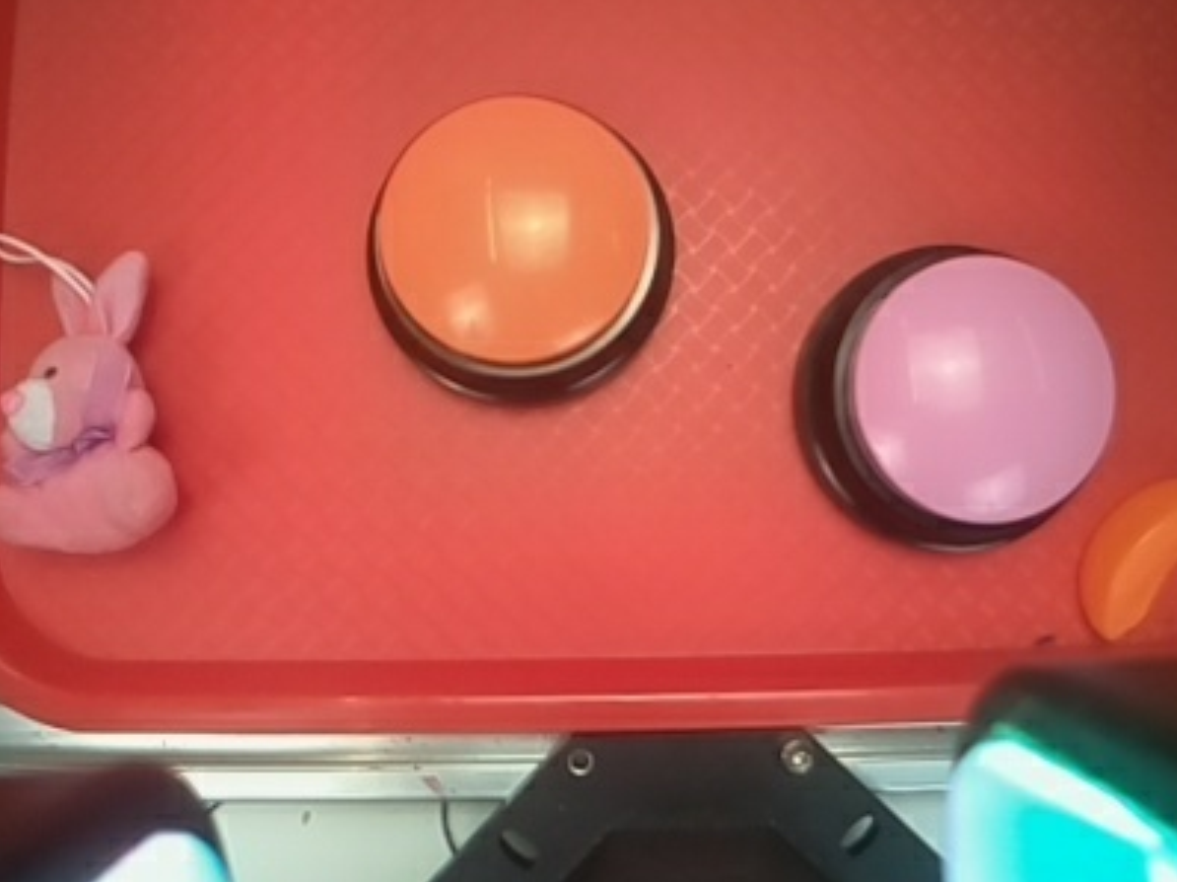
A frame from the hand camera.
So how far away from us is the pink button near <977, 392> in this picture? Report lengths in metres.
0.251
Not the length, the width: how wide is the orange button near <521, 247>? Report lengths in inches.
3.1
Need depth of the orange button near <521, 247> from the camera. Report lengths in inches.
10.0
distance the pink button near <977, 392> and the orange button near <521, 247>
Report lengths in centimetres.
12.4
